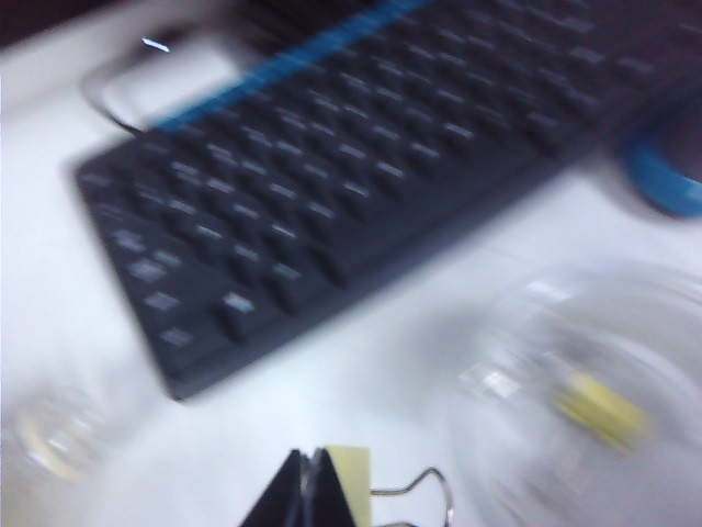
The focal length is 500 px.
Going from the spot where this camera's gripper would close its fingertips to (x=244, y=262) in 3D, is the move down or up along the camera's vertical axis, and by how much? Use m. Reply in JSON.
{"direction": "up", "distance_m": 0.039}

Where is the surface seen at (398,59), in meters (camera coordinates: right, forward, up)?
(0.020, 0.260, 0.107)

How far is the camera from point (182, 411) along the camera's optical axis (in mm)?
215

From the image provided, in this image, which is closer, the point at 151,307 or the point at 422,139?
the point at 151,307

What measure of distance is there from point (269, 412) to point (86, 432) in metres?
0.068

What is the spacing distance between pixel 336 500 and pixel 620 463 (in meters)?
0.150

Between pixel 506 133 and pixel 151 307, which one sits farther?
pixel 506 133

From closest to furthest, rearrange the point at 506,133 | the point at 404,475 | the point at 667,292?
1. the point at 404,475
2. the point at 667,292
3. the point at 506,133

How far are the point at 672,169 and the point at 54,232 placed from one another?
0.306 metres

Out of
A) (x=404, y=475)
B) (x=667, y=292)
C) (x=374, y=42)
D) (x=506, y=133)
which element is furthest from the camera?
(x=374, y=42)

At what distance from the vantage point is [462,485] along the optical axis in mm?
188

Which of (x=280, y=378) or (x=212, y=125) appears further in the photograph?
(x=212, y=125)

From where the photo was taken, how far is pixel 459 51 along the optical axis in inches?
10.21

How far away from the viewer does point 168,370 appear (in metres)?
0.205

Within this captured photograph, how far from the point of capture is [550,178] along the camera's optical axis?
23.4 cm

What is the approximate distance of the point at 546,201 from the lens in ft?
0.795

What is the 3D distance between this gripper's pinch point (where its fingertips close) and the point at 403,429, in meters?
0.112

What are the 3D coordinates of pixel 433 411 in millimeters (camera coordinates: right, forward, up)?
(30, 202, -59)

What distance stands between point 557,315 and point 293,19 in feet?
0.715

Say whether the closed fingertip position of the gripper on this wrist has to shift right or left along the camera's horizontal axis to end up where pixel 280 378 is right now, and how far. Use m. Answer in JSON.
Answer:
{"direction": "left", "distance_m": 0.026}

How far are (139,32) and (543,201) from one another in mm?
280

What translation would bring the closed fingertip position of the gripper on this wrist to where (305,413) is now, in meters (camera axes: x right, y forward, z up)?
(-0.014, 0.113, -0.024)

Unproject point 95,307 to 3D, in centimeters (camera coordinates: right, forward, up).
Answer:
(-13.0, 24.6, -2.1)

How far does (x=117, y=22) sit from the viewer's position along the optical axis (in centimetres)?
32.0

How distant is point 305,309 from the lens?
212 mm

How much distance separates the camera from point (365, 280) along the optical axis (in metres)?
0.217

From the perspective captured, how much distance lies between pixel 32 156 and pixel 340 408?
0.249 meters
